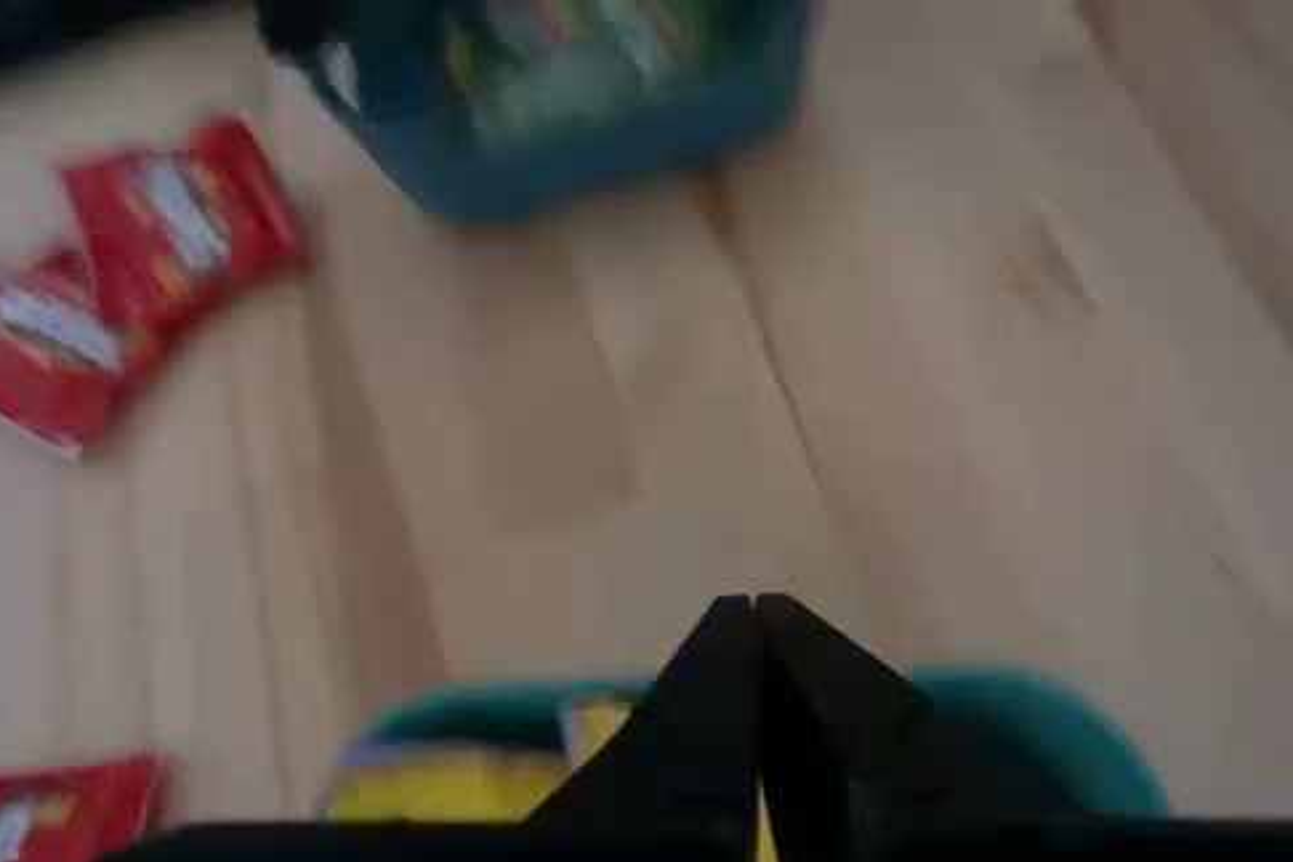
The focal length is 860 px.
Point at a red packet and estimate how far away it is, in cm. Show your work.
Pixel: (187, 216)
Endpoints: (91, 258), (282, 193)
Apparent size = √((282 − 91)² + (258 − 193)²) = 202 px
True size ≈ 6.8 cm
Depth = focal length × true size / apparent size = 860 × 6.8 / 202 = 29.0 cm
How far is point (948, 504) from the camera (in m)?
0.23
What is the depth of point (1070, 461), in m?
0.23
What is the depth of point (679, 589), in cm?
23.1
